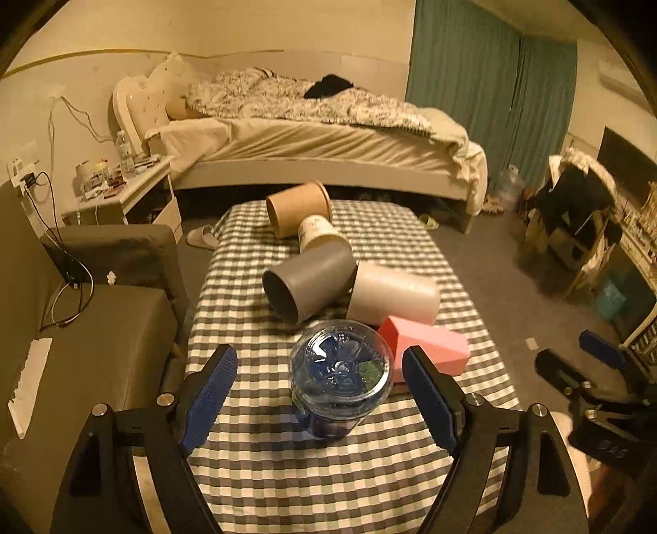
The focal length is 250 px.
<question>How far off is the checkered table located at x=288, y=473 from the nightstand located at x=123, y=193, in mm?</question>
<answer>966</answer>
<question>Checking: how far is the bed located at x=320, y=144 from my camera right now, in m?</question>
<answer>1.115</answer>
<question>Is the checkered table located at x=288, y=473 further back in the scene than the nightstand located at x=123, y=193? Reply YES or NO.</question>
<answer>NO</answer>
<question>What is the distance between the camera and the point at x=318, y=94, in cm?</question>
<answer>136.9</answer>
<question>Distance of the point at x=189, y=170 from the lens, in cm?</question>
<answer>110.3</answer>
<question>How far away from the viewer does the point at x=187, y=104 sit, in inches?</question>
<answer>43.7</answer>
